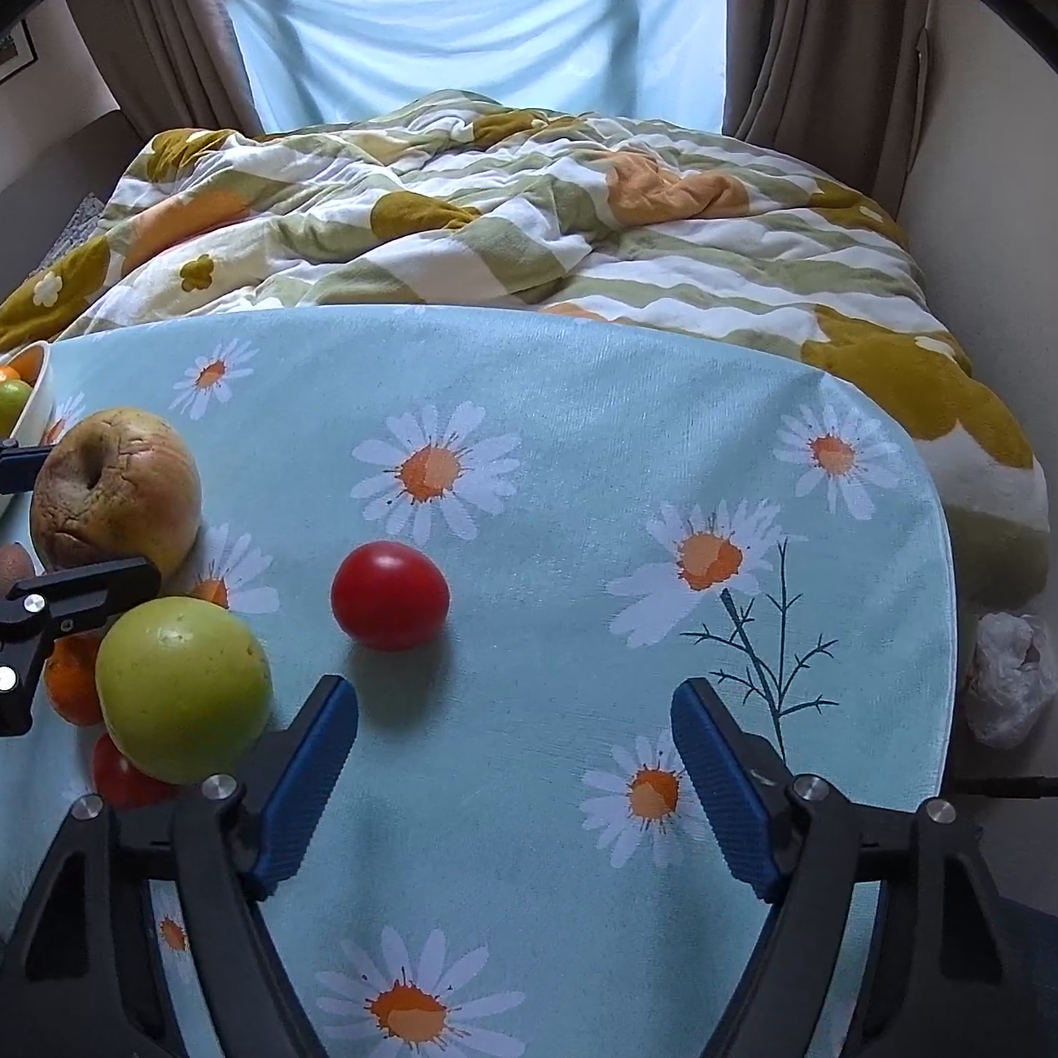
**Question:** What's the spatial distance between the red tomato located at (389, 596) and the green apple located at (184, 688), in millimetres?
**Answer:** About 60mm

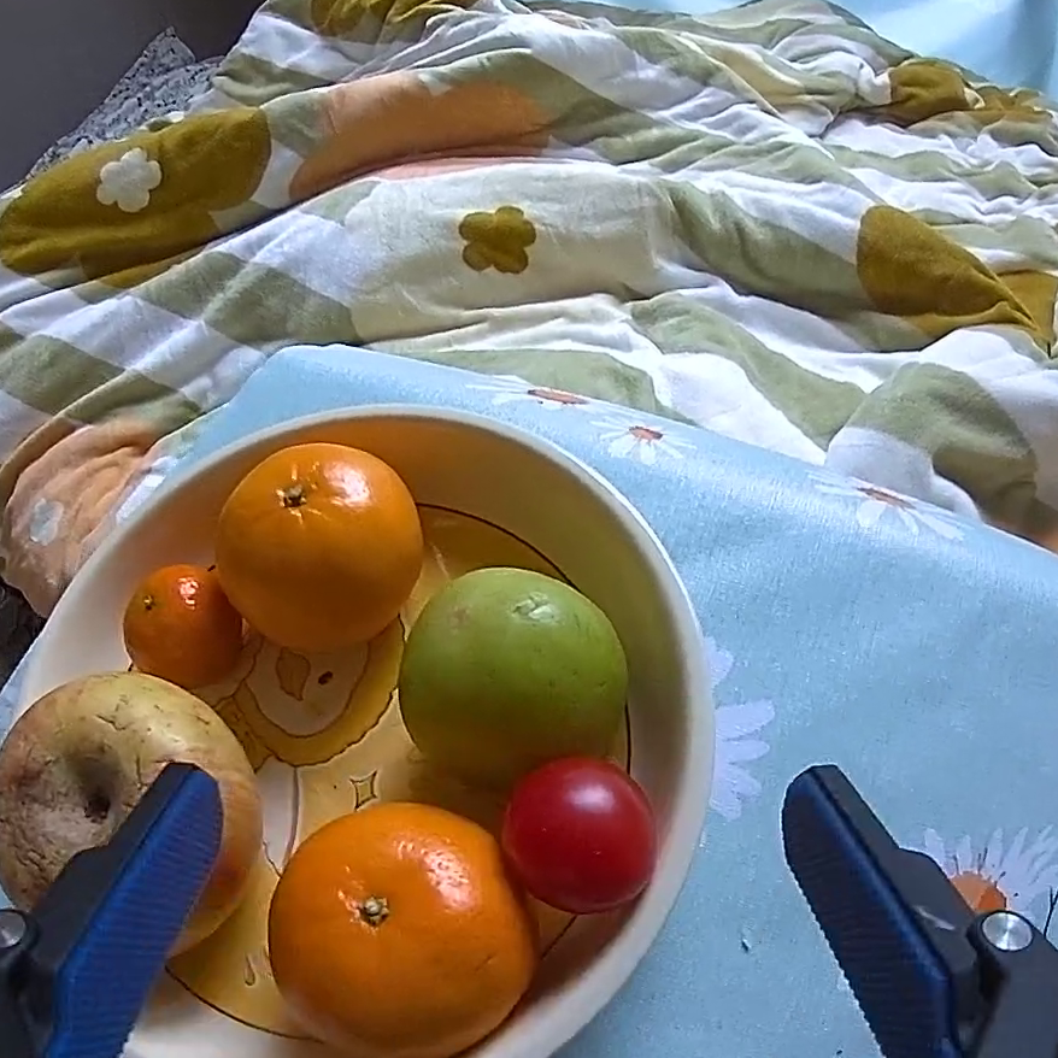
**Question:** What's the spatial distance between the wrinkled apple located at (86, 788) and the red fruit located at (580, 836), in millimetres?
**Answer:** About 109mm

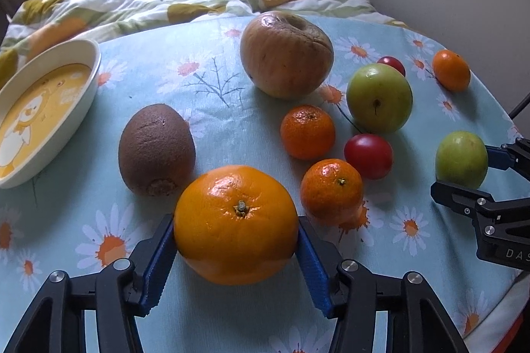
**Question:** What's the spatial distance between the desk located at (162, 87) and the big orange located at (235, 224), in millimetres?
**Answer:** About 156mm

